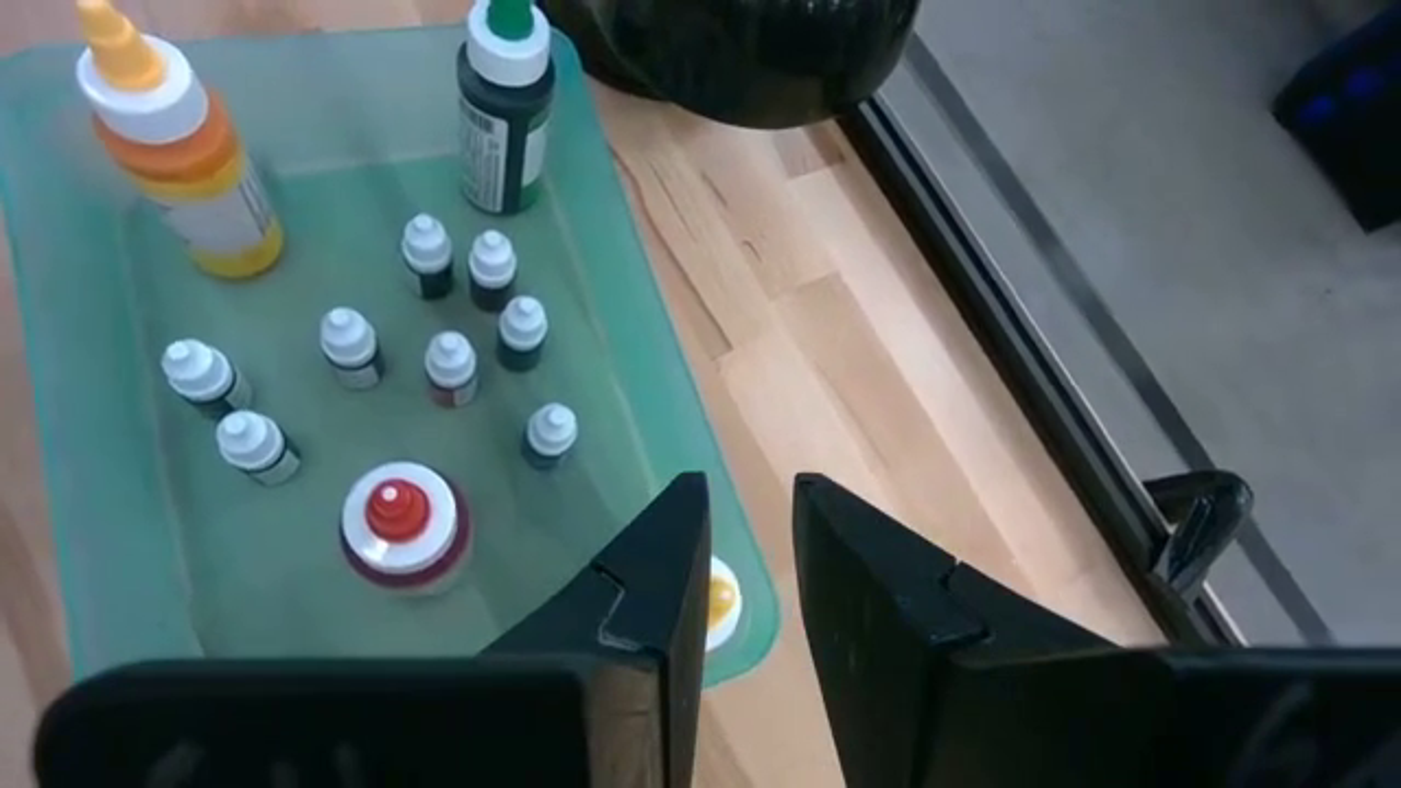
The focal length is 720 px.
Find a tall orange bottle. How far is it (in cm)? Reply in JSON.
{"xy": [163, 123], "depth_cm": 20.0}
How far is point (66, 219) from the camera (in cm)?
23.6
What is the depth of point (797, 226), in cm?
36.4
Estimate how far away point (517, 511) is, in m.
0.281
